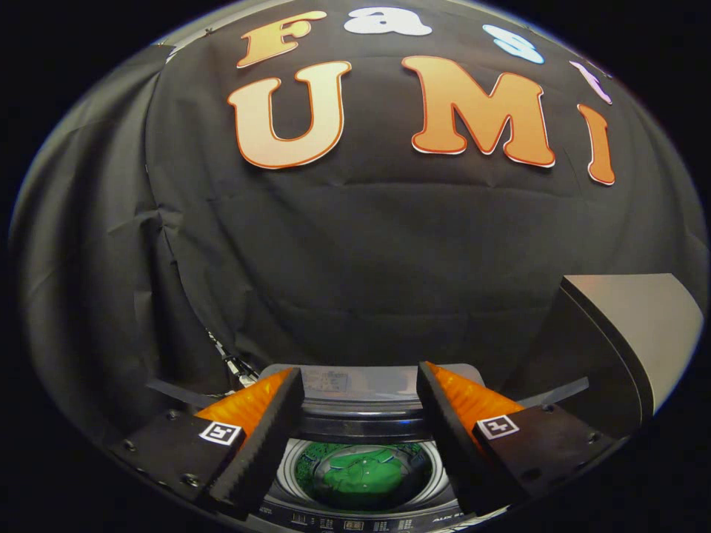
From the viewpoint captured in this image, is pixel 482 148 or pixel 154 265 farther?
pixel 154 265

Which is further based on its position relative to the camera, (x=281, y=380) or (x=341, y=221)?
(x=341, y=221)

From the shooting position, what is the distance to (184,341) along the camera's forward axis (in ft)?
1.925

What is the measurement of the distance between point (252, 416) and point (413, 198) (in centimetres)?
50.3

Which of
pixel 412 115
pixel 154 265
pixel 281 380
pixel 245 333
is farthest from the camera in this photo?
pixel 245 333

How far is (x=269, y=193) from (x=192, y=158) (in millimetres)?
283

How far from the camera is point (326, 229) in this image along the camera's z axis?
21.49 inches

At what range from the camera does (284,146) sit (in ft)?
1.506

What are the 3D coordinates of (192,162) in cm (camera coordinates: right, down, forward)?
(-44.7, -32.8, 47.2)

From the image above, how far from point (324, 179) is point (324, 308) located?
0.388m

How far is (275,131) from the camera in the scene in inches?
17.40

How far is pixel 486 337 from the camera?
0.621 m

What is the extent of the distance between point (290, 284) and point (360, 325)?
23.5cm

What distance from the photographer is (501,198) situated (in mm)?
444

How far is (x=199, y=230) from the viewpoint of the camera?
0.554m

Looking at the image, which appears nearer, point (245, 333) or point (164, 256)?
point (164, 256)

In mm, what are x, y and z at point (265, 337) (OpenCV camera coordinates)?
(-304, 274, 730)

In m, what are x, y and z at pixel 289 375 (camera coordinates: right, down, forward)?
(-0.041, 0.078, 0.130)

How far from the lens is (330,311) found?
2.142 ft

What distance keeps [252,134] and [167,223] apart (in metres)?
0.353

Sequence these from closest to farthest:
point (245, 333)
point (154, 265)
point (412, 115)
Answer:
point (412, 115) → point (154, 265) → point (245, 333)

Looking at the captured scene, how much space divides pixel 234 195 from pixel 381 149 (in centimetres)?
38.4

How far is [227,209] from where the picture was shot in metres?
0.559
